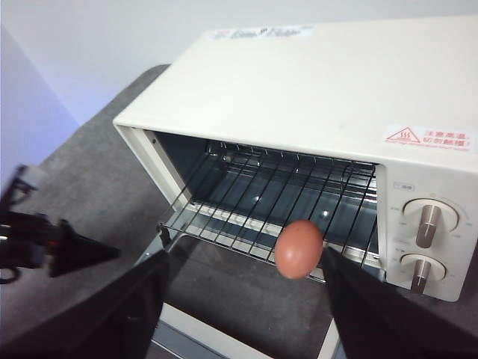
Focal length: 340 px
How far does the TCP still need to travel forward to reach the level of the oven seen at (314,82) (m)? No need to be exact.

0.23 metres

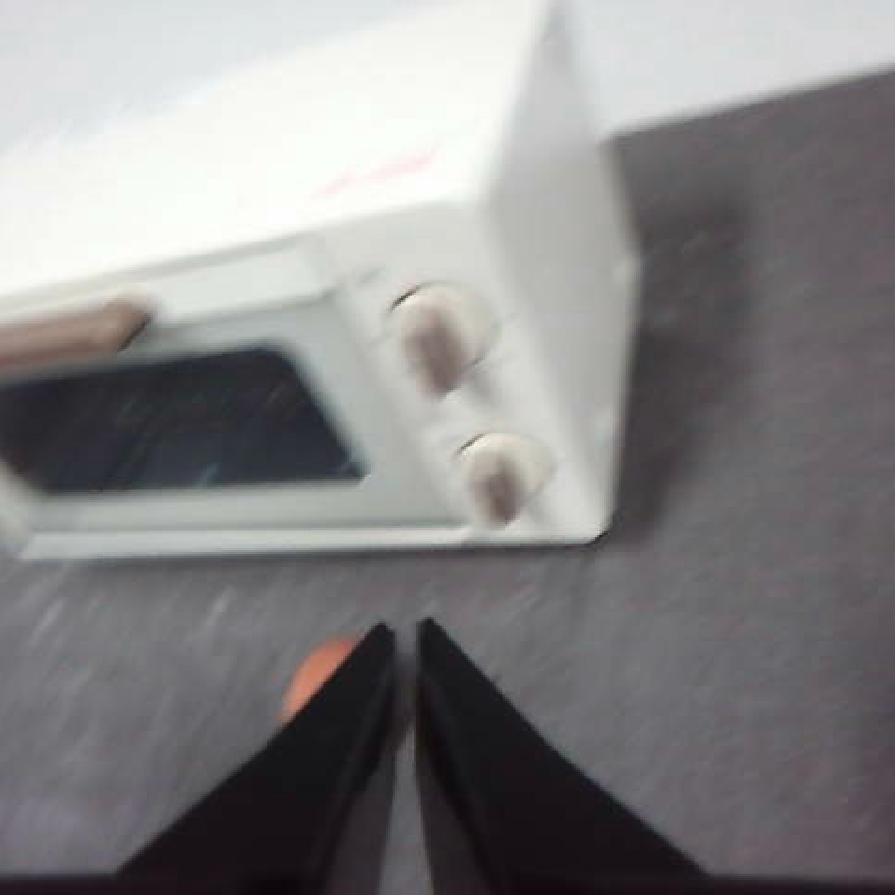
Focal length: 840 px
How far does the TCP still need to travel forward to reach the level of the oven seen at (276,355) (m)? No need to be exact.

0.22 metres

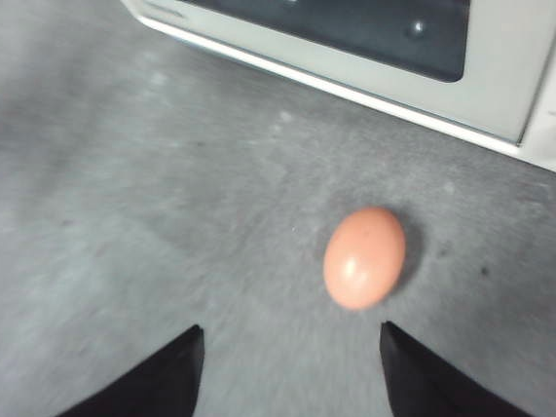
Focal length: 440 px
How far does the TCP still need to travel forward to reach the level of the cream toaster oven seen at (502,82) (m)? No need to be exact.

0.10 metres

